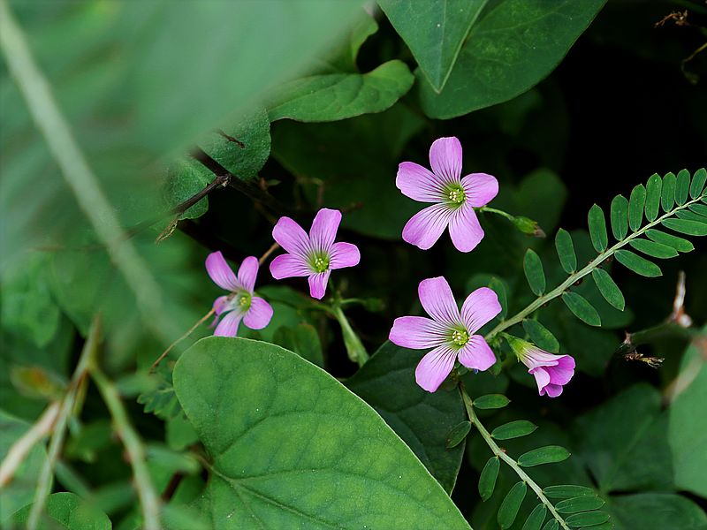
The thin green stem at (581, 273) sits 17.5cm from the camera.
The camera is separated from the pink flower at (444, 198) by 18.1cm.
The depth of the point at (380, 127) is 23.6cm.
The small oval leaflet at (543, 456) is at a depth of 17.3cm.
Between the point at (513, 33) and the point at (174, 95), the one lying at greater depth is the point at (513, 33).
The estimated depth of the flower petal at (417, 333) from the camera is 17.4cm.
The point at (381, 386) appears at a camera distance of 18.5cm.
